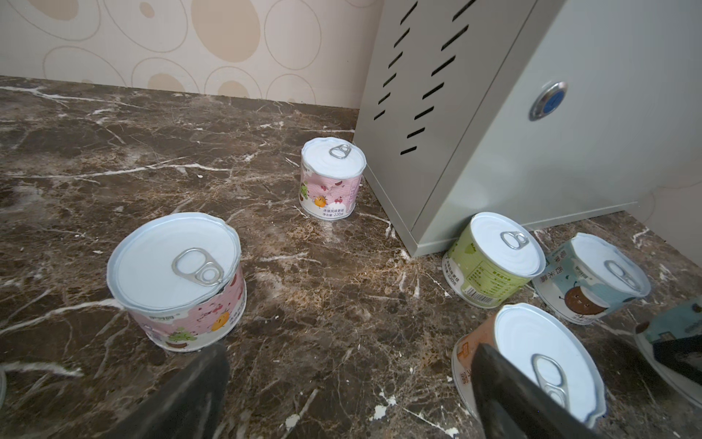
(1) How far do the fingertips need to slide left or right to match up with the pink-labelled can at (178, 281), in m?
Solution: 0.104 meters to the left
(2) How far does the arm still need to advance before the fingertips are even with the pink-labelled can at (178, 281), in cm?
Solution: 6.1 centimeters
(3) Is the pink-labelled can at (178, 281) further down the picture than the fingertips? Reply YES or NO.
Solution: NO
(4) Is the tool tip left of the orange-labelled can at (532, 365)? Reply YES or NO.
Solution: YES
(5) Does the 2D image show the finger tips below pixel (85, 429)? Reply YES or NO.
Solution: NO
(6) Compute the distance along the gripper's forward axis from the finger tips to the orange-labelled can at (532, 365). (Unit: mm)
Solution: 44 millimeters
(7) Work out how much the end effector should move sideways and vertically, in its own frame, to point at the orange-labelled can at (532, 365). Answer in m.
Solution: 0.126 meters to the right, then 0.070 meters down
